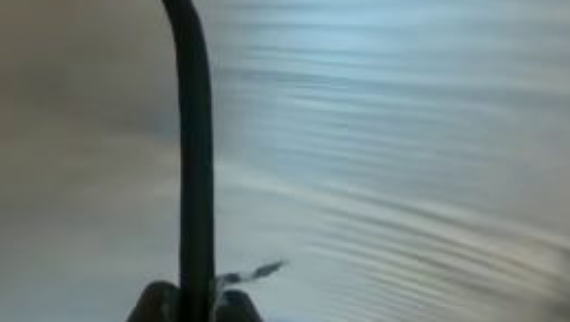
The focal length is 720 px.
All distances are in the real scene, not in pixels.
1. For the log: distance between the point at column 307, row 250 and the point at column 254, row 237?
2.6 cm
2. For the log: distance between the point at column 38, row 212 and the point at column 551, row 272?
24.9 cm
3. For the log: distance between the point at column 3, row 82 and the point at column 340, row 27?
15.9 cm
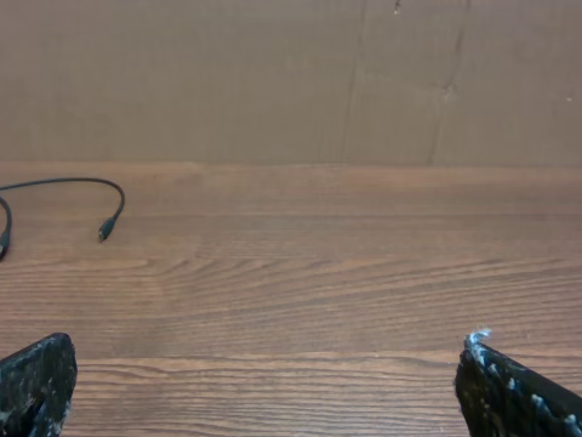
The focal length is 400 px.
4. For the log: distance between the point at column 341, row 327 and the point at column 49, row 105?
51.3 cm
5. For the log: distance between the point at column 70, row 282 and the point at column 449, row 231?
41.0 cm
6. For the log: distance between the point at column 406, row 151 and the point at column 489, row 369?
58.8 cm
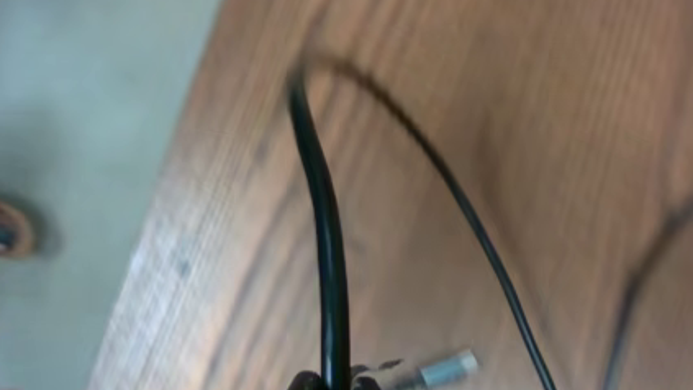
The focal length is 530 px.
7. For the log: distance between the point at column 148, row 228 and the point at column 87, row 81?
112.0 cm
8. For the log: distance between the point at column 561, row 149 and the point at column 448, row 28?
8.9 cm
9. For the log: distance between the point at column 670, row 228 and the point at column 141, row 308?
28.1 cm
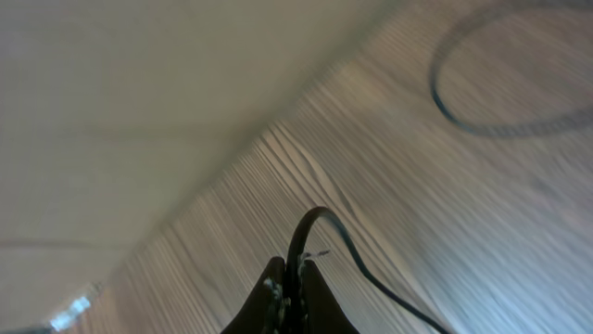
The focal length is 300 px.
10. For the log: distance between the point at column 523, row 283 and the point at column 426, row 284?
6.7 cm
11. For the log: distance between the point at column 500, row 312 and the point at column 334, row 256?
13.2 cm
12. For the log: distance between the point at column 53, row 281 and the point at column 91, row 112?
22.1 cm
